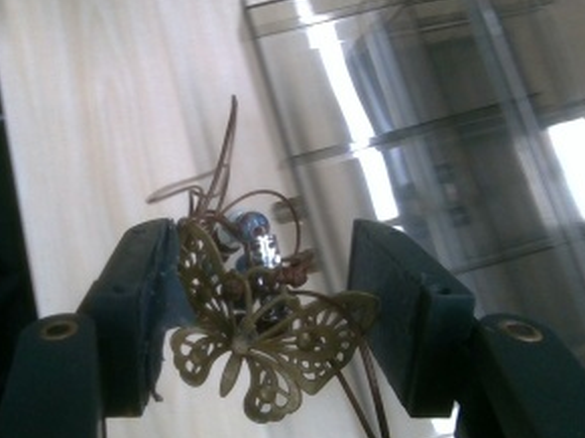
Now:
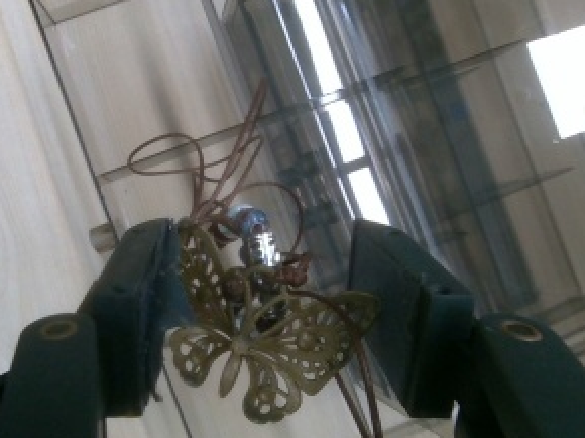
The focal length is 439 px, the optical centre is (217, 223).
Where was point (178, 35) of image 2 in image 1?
[310, 67]
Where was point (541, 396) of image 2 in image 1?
on the gripper
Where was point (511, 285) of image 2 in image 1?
out of view
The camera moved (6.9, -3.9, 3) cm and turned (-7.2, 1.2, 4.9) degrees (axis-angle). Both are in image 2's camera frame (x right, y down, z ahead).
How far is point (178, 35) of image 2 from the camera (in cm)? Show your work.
Same point in image 1: (310, 67)
Lens distortion: small
With the camera's turn undone = (310, 67) rotated by (7.2, -1.2, -4.9) degrees = (289, -5)
Parallax in x = 289 − 178 = 111 px
Pixels from centre = 289 − 217 = 72 px
Depth = (focal length × move right − pixels from centre × move ahead) / parallax = (439 × 6.9 − 72 × 3) / 111 = (3029.1 − 216) / 111 = 2813.1 / 111 = 25.3 cm
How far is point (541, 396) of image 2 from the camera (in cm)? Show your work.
Same point in image 1: it moves with the camera, so can't triangulate
Estimated depth ≈ 5.5 cm
